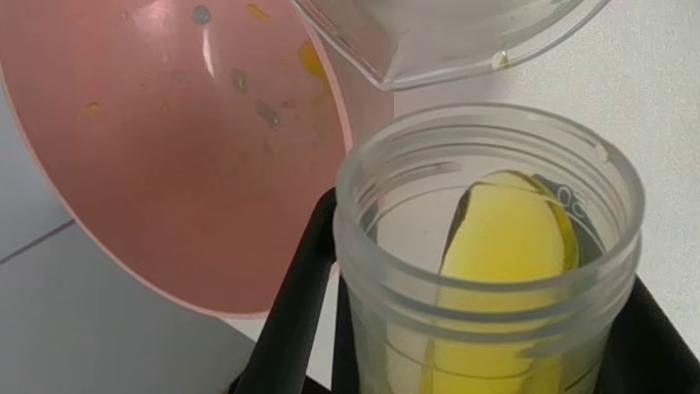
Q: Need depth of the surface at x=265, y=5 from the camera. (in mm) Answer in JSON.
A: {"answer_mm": 252}
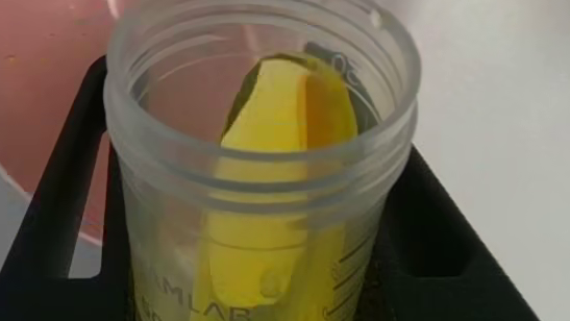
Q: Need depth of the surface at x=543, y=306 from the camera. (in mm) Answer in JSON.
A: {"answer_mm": 279}
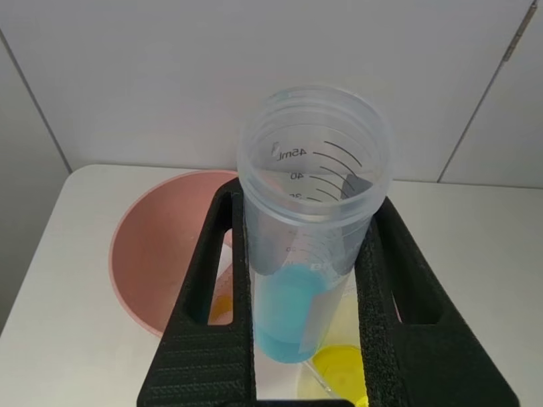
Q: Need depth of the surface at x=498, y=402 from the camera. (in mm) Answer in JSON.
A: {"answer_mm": 64}
